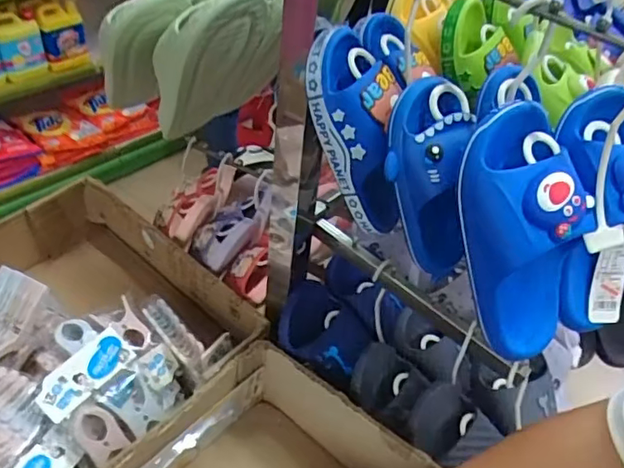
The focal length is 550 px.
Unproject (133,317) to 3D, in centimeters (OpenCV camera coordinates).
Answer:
(-24.7, 11.6, 75.9)

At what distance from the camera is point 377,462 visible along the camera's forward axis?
0.64 m

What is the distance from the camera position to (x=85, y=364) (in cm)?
66.5

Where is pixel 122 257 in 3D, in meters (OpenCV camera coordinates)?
(-0.335, 0.042, 0.974)

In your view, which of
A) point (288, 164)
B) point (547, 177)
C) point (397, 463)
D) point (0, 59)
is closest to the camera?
point (547, 177)

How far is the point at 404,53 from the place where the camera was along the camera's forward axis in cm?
51.5

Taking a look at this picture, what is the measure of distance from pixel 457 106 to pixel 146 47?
434 millimetres

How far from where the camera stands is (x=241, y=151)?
104.7cm

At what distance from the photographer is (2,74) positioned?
1.97 m

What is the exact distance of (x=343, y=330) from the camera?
2.311 ft

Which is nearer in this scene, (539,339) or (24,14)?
(539,339)

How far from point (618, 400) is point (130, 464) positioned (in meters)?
0.47

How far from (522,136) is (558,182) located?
0.179ft

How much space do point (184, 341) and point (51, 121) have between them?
1922 mm

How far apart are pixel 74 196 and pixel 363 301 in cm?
53.6

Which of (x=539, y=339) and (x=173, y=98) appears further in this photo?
(x=173, y=98)

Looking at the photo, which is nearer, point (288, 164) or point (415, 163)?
point (415, 163)

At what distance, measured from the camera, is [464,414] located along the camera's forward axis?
63.7cm

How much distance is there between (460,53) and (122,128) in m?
2.06

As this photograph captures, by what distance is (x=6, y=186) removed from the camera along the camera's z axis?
2094mm

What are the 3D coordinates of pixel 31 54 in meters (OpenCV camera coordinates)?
(-1.035, -0.660, 2.022)

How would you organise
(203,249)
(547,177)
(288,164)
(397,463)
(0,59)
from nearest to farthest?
(547,177) → (397,463) → (203,249) → (288,164) → (0,59)

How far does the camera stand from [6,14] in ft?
6.28
